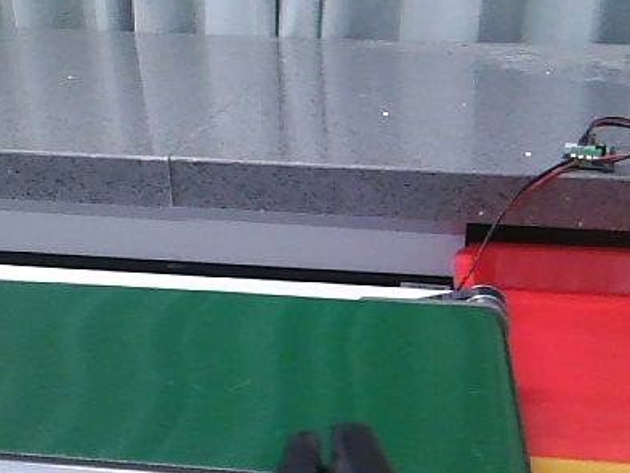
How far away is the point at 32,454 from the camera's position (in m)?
0.306

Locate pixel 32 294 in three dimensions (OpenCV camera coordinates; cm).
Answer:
(-15.5, 3.2, 43.5)

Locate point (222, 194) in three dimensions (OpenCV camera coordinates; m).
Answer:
(-0.069, -0.031, 0.590)

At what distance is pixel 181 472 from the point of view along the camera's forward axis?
29.7 centimetres

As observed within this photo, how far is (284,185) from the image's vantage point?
0.578 m

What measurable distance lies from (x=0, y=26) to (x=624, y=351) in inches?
41.25

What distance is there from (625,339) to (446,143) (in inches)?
7.90

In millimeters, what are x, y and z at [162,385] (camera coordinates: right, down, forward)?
(-68, 67, 351)

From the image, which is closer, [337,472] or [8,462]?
[337,472]

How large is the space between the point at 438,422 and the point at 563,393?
165 mm

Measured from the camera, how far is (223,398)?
0.341 m

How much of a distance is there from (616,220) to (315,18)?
66.2 centimetres

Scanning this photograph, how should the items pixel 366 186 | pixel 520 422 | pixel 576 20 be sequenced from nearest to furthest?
pixel 520 422, pixel 366 186, pixel 576 20

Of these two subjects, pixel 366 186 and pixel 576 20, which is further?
pixel 576 20

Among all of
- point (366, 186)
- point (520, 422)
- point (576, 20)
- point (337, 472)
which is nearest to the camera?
point (337, 472)

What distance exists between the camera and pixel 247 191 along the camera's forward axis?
585 millimetres

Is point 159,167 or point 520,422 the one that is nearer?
point 520,422

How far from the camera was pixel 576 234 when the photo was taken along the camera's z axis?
1.879 feet

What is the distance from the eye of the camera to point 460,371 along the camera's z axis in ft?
1.185

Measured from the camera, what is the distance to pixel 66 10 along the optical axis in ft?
3.888

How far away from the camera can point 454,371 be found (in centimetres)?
36.1

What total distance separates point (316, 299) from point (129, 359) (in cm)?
10.7

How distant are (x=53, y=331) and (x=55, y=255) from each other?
10.62 inches
